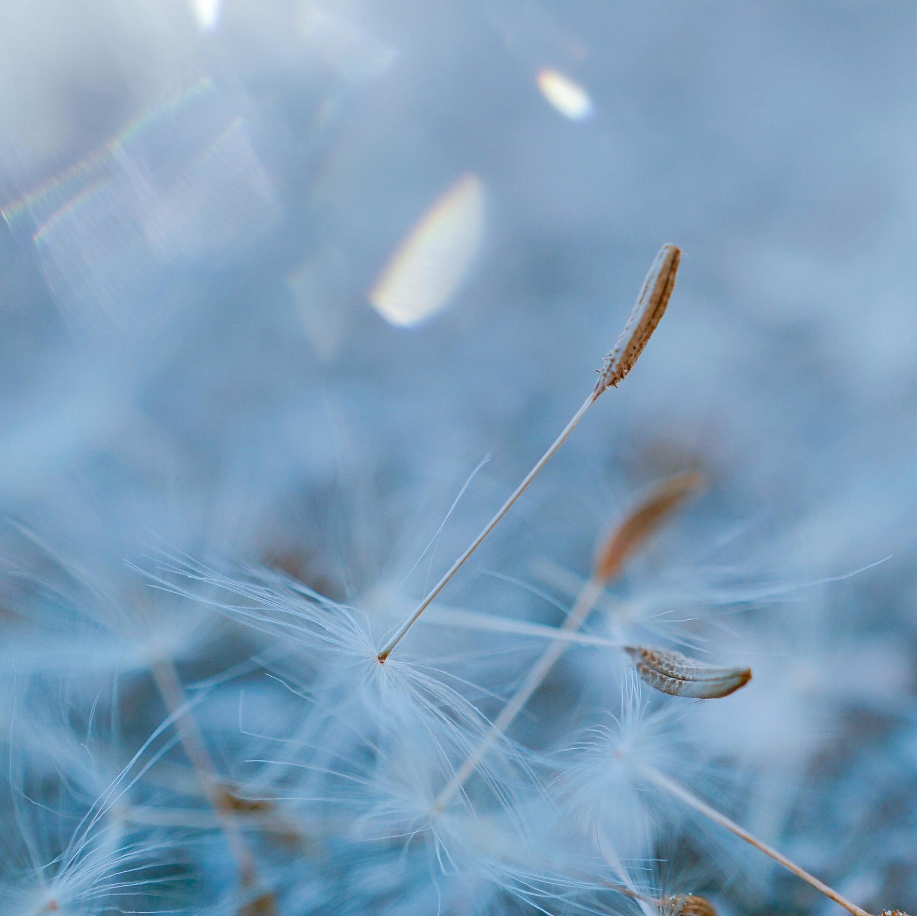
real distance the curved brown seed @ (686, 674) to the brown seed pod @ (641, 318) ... 9mm
